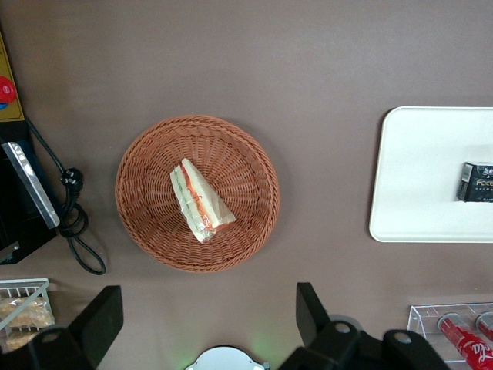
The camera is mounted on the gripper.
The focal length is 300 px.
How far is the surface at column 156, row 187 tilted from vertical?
87 deg

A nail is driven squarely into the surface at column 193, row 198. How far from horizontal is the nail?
50 deg

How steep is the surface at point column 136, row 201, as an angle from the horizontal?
61 deg

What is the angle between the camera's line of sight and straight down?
16 deg

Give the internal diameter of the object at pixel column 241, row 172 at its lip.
11 in

